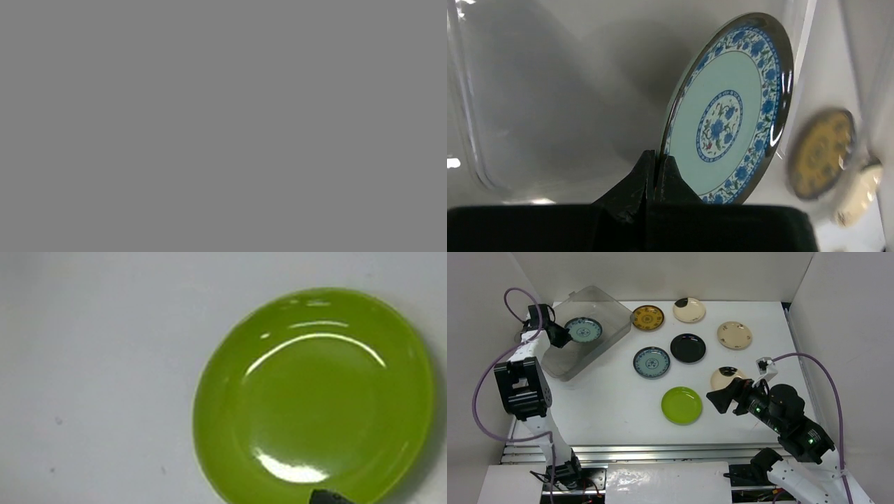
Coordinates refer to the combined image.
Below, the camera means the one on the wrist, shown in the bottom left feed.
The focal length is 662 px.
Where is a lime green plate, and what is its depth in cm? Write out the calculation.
Pixel: (315, 407)
Edge pixels: (196, 448), (433, 363)
Apparent size = √((433 - 196)² + (448 - 363)²) = 252 px
True size ≈ 15.2 cm
Distance from the camera = focal length · true size / apparent size = 662 · 15.2 / 252 = 39.9 cm
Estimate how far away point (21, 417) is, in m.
0.561
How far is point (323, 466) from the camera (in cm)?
39.2
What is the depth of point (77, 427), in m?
0.521
